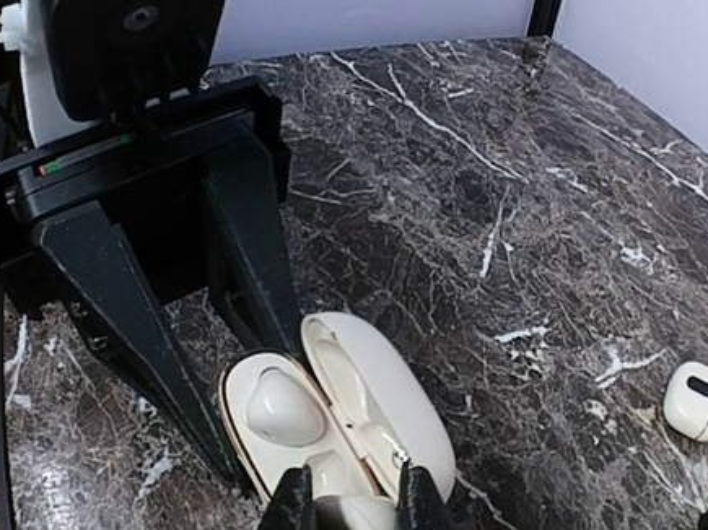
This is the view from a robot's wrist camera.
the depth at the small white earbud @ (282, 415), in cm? Roughly 11.3 cm.
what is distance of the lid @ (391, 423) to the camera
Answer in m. Roughly 0.108 m.
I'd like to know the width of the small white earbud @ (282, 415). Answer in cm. Roughly 1.7 cm.
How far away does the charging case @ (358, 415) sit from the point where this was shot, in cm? Roughly 11.3 cm.
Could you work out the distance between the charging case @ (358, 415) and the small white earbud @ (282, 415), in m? Roughly 0.016 m.
